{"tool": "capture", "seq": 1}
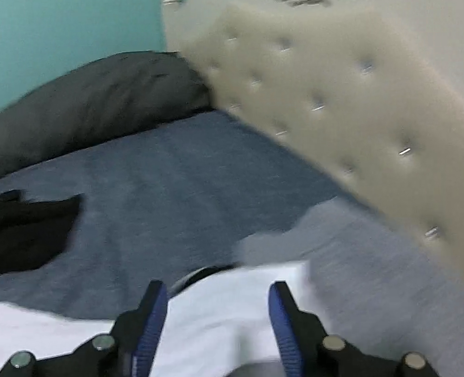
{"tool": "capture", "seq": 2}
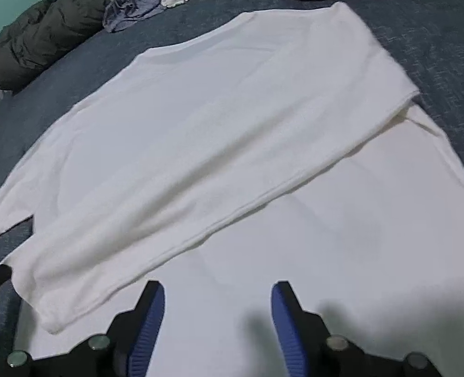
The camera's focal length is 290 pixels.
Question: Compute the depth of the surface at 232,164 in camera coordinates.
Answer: Around 9.6 inches

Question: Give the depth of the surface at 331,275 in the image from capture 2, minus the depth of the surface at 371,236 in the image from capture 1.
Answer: -2.0 inches

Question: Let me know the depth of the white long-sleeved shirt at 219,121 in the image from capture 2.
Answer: Around 10.8 inches

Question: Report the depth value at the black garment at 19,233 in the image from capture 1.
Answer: Around 15.9 inches

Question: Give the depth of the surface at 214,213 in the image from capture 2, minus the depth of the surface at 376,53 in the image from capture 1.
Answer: -5.1 inches

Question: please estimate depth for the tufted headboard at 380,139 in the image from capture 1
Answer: Around 16.0 inches

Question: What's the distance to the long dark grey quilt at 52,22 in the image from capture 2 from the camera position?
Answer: Around 25.7 inches

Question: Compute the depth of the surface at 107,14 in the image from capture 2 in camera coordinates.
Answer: Around 25.2 inches

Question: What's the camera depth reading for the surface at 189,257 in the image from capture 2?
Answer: Around 8.5 inches

